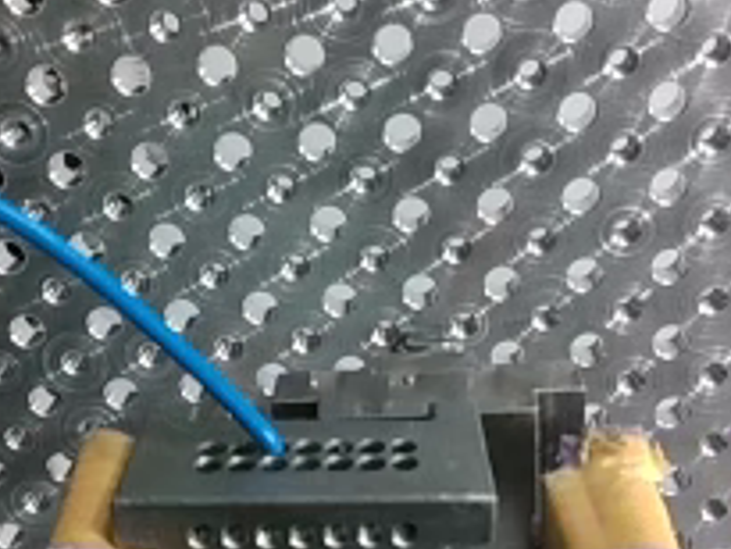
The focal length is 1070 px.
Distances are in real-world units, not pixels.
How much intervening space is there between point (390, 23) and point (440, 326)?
0.245 ft

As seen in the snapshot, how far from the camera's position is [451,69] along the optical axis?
245 millimetres

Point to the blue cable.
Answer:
(12, 212)

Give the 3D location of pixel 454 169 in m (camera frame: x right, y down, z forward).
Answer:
(0.021, -0.025, 0.255)

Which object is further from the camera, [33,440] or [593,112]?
[33,440]

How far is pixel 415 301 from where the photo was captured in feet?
0.87

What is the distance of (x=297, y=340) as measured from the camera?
27.2 centimetres

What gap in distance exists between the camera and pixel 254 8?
9.53 inches

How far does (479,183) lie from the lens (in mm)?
254

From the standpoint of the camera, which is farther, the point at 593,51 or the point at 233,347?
the point at 233,347

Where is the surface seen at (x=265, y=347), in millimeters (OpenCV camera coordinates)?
(-25, 19, 271)

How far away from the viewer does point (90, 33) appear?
24.5cm

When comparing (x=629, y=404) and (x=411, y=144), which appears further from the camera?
(x=629, y=404)

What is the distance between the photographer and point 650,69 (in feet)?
0.80

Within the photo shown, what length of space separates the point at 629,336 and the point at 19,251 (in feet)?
0.50

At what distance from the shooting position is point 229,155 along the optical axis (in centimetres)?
25.4

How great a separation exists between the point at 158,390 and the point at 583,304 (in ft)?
0.36

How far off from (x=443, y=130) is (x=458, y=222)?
0.075 feet

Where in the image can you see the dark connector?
(297, 500)
